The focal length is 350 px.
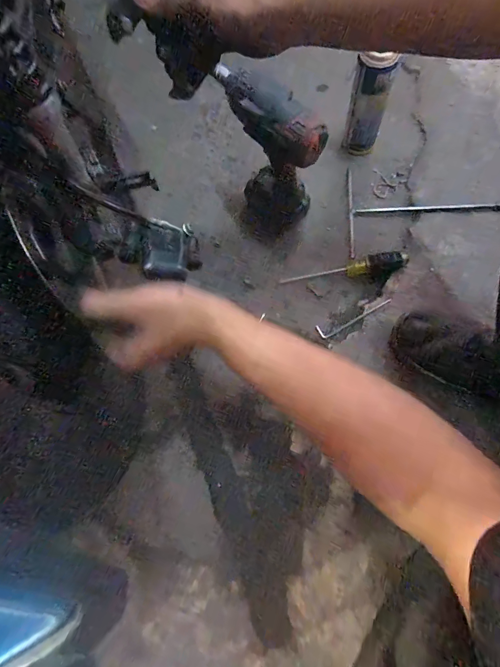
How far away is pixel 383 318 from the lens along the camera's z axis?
1.849ft

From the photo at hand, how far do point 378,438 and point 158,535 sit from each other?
1.333ft

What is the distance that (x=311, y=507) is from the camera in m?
0.520

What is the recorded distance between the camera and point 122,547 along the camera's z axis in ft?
1.736

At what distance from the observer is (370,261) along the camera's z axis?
0.579 m

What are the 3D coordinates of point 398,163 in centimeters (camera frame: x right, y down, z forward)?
(28.8, -33.2, 62.8)

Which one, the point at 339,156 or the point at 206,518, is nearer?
the point at 206,518

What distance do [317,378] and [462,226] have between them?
48.4cm

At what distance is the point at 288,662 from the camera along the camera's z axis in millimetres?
489

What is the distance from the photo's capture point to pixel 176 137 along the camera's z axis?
0.684m

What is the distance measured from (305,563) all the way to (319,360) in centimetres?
36.1

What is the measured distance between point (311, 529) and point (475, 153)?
27.93 inches

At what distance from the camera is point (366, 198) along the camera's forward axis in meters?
0.616

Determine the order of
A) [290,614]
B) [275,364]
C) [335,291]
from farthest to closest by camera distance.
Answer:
[335,291]
[290,614]
[275,364]

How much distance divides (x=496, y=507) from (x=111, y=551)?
48.9cm

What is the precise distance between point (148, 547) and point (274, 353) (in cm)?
40.1

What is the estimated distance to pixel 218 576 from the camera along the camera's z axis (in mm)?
522

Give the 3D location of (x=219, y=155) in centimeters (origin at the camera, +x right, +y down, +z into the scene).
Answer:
(-6.5, -37.9, 69.6)

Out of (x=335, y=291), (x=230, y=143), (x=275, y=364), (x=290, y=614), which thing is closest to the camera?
(x=275, y=364)

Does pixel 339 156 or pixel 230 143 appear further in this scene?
pixel 230 143

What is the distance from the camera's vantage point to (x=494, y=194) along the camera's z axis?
571 mm

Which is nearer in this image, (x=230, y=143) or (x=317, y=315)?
(x=317, y=315)

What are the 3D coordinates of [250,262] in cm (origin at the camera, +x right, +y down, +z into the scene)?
(0.1, -13.4, 62.5)
